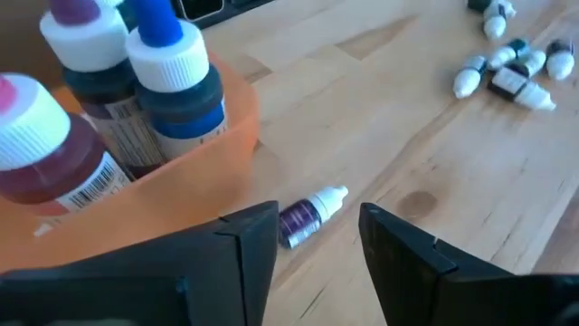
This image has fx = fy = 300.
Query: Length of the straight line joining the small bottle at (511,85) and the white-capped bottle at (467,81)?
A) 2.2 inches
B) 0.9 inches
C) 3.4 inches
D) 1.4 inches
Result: D)
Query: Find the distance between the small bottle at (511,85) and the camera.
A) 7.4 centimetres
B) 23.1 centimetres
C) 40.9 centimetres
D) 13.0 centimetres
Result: B)
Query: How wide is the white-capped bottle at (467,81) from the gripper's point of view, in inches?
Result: 0.7 inches.
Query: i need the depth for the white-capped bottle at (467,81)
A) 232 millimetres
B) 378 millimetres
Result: A)
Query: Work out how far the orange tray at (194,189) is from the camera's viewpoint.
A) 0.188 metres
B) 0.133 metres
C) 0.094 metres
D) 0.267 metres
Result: B)
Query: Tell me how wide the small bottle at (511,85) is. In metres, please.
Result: 0.019 metres.
